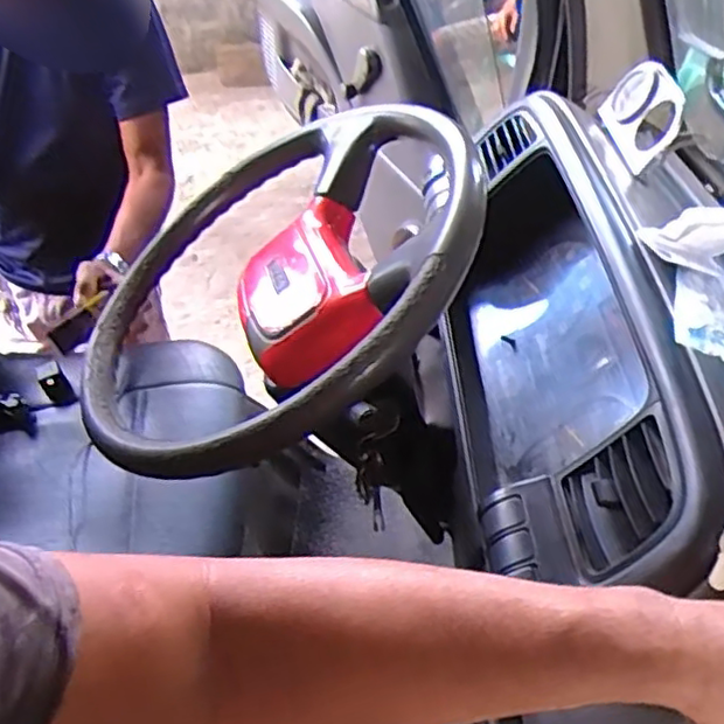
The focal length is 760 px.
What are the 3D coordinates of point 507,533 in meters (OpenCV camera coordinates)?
(0.103, 0.121, 0.540)

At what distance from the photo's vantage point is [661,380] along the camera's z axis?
51.2 cm

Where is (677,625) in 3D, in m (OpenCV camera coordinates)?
(0.158, 0.132, 0.383)

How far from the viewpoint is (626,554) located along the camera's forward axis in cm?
48.3

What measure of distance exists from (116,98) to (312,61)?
1.705 feet

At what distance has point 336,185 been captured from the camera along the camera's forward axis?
75.6cm

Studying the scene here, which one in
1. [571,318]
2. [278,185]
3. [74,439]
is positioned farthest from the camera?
[278,185]

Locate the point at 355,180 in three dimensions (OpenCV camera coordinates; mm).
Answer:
(-6, -178, 747)

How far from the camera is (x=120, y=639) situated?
34.9cm

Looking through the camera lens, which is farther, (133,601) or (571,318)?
(571,318)

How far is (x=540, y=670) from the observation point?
38.1 centimetres

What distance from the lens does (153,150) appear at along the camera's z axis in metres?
1.131

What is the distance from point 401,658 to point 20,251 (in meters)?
1.083

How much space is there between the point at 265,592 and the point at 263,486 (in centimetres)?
75.3

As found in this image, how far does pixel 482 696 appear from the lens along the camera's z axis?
38.8cm

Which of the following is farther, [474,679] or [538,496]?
[538,496]

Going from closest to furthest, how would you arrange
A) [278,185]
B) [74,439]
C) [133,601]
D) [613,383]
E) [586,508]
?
[133,601] < [586,508] < [613,383] < [74,439] < [278,185]

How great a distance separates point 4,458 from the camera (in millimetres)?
881

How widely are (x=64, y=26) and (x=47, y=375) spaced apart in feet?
1.585

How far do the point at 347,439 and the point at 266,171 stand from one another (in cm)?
28.9

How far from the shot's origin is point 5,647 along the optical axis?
0.313 meters

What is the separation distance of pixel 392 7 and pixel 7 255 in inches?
29.84
